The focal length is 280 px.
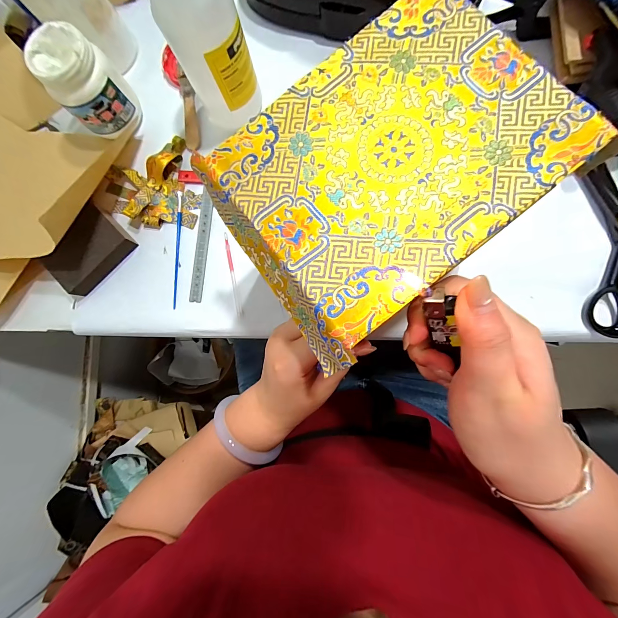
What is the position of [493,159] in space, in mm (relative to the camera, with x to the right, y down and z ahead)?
(102, -83, 156)

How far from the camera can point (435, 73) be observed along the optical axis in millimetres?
163

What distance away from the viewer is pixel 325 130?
167mm

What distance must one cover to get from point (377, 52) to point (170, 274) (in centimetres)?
30.7

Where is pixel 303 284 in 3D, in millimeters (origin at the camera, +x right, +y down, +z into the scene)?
(-3, -14, 159)

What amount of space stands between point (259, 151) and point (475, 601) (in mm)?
282

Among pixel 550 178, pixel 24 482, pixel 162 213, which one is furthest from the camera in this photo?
pixel 24 482

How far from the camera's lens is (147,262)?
362 millimetres

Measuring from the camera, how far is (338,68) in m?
0.169

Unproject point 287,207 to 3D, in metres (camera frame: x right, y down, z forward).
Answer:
(-0.013, -0.059, 0.163)

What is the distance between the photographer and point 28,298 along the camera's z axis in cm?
37.8

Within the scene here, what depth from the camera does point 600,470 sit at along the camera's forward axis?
17.0cm

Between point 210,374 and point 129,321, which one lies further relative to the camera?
point 210,374

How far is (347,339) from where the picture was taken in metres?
0.152

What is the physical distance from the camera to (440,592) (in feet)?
0.519

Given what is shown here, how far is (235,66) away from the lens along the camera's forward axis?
0.973 ft

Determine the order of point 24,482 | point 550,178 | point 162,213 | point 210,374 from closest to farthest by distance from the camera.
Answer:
1. point 550,178
2. point 162,213
3. point 24,482
4. point 210,374

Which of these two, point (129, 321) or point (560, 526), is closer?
point (560, 526)

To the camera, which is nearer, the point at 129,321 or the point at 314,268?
the point at 314,268

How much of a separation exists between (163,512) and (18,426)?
0.507 m

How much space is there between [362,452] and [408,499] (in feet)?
0.277

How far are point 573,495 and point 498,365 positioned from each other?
10.0cm

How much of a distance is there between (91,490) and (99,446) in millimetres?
99
